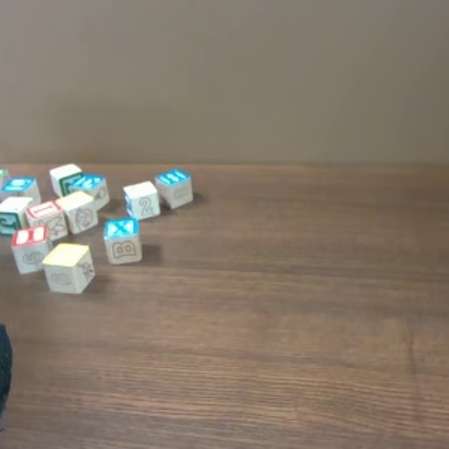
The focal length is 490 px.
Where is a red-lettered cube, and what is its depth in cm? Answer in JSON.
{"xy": [32, 238], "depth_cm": 43.9}
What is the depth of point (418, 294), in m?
0.384
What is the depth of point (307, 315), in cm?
36.9
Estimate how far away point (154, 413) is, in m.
0.296
